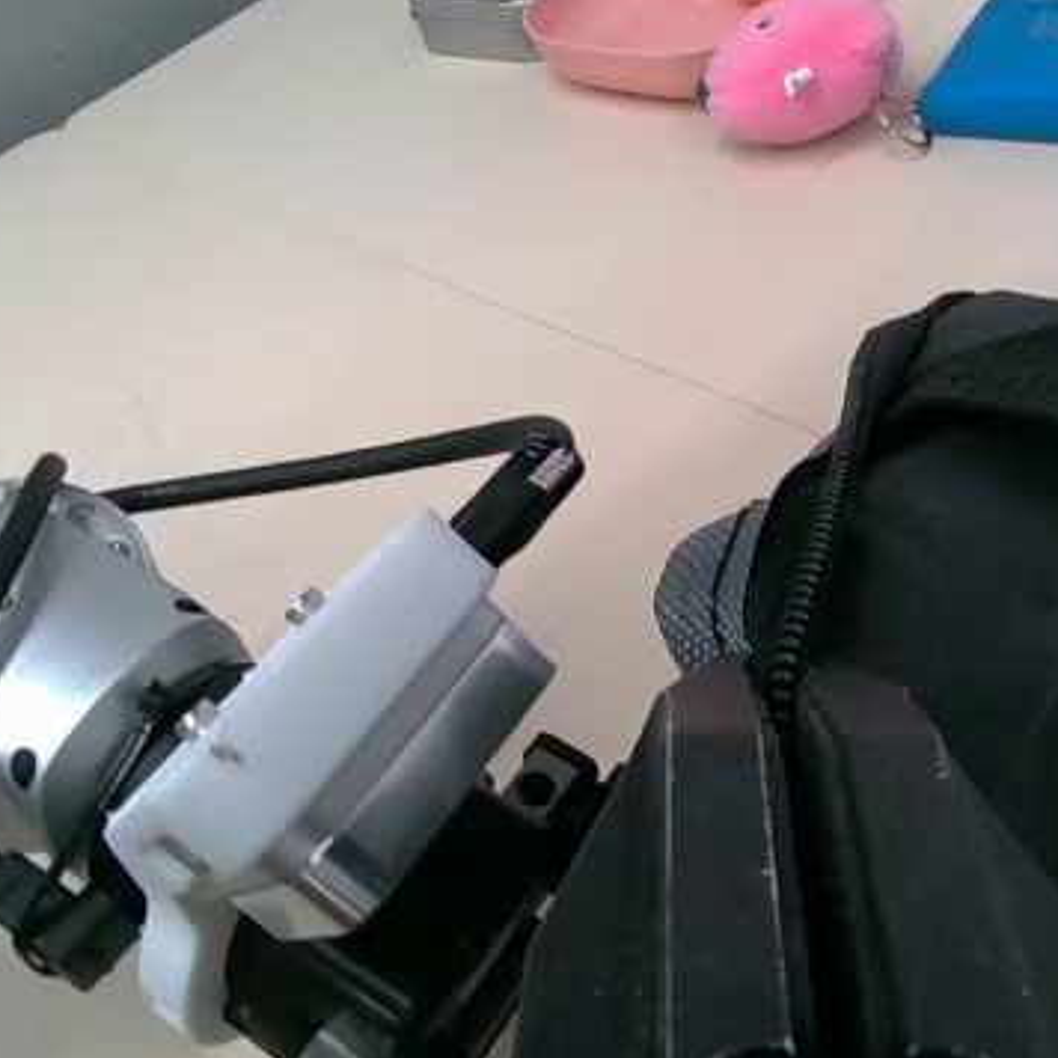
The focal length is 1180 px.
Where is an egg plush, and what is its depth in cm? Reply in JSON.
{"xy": [806, 63], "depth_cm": 43.7}
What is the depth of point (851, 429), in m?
0.130
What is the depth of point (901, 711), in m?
0.082
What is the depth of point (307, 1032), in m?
0.178
